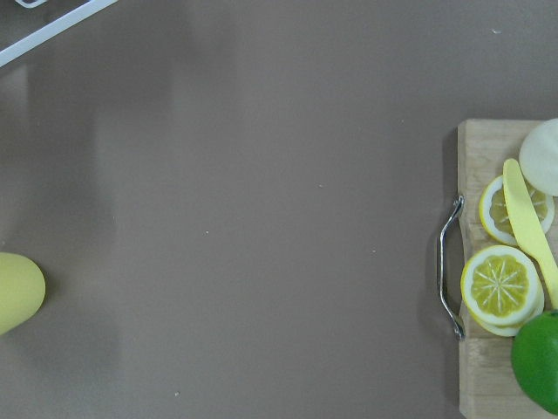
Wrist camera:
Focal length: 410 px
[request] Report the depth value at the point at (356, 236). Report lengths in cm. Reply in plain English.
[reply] 33.7 cm or so.
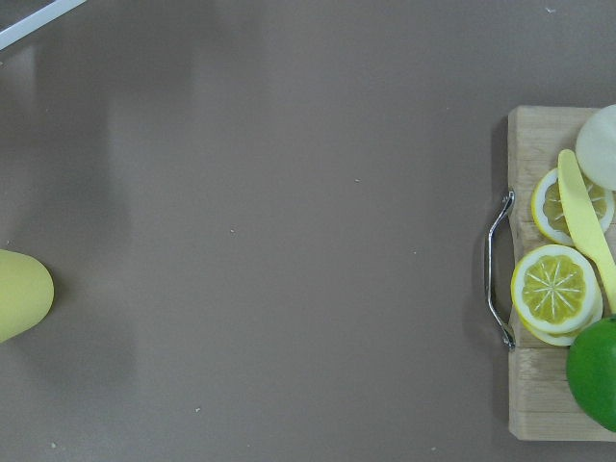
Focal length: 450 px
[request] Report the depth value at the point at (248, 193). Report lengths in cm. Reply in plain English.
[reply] 33.9 cm or so.
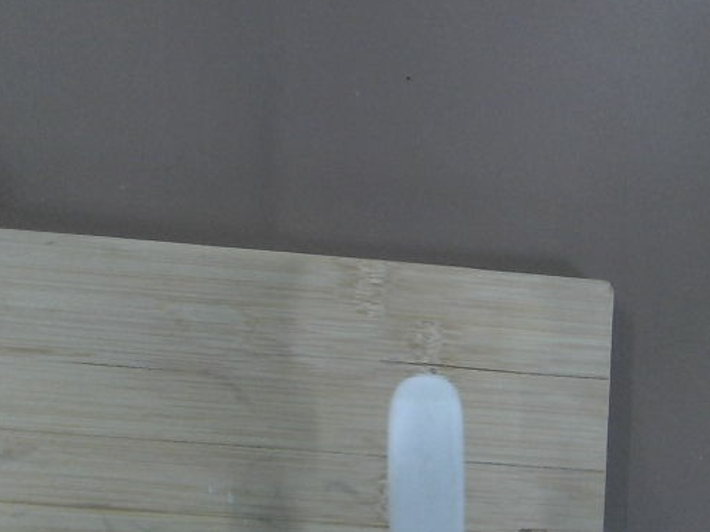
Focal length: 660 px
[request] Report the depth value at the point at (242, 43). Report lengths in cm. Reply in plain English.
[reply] 24.5 cm or so.
